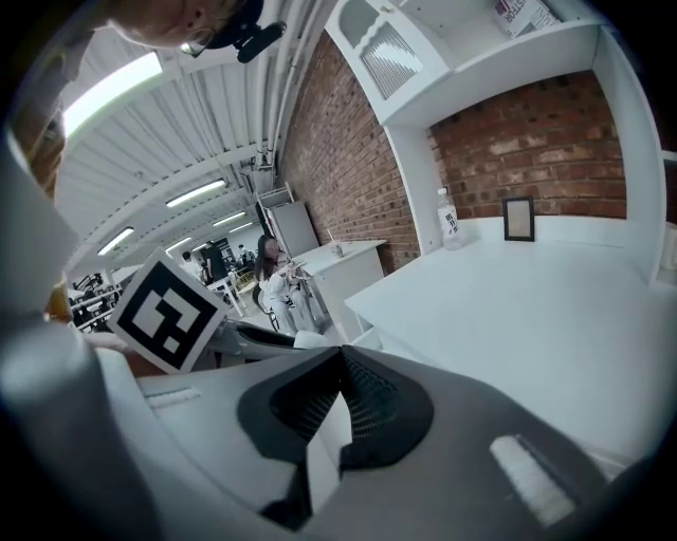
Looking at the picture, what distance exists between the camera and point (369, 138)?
814 mm

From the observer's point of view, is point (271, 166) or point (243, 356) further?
point (271, 166)

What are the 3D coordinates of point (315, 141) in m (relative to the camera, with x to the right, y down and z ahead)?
(-0.245, -1.263, 1.314)

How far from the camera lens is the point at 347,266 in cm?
102.3

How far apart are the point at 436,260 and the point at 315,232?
2194 mm

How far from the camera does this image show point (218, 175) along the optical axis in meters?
2.383

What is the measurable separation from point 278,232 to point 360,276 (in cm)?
161.1

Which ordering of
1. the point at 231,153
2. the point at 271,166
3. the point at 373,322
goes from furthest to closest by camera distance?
the point at 271,166 → the point at 231,153 → the point at 373,322

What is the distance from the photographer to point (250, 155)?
2208mm

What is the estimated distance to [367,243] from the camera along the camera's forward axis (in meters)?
1.188

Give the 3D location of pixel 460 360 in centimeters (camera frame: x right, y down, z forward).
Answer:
(15.7, 12.0, 16.3)

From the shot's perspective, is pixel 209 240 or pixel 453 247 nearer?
pixel 453 247

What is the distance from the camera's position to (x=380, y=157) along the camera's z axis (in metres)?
0.828

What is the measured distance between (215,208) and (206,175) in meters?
1.318

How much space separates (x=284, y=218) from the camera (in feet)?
7.102

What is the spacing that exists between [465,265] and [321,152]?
1573 millimetres

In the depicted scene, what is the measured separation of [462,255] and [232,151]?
10.989 ft

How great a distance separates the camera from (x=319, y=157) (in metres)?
1.400

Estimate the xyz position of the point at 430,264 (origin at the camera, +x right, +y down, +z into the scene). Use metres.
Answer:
(0.280, -0.014, 0.463)

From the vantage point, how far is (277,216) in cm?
212.6

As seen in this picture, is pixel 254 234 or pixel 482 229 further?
pixel 254 234

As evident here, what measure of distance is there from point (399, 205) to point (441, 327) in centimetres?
83.6

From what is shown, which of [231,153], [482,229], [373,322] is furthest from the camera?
[231,153]
